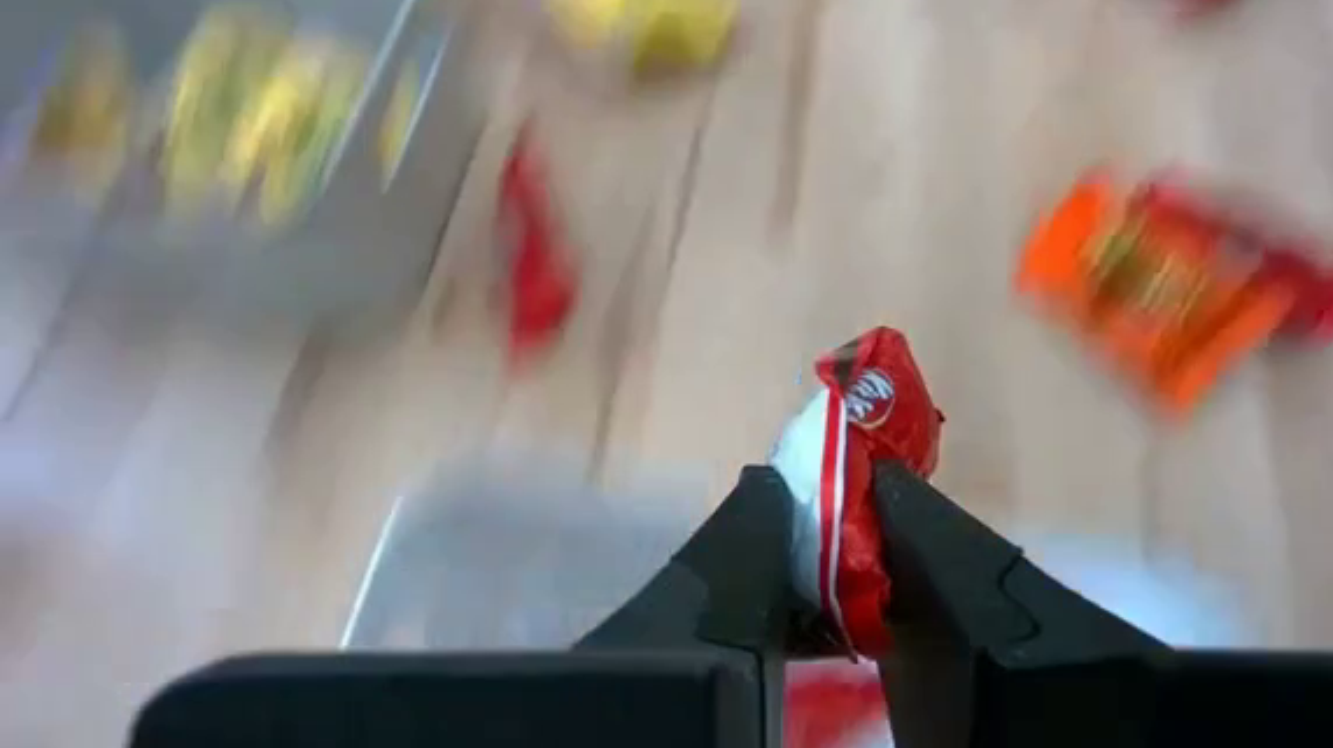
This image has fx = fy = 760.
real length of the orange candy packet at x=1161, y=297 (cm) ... 8
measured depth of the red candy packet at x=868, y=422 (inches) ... 4
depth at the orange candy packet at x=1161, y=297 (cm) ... 27
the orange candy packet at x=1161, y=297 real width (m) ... 0.06
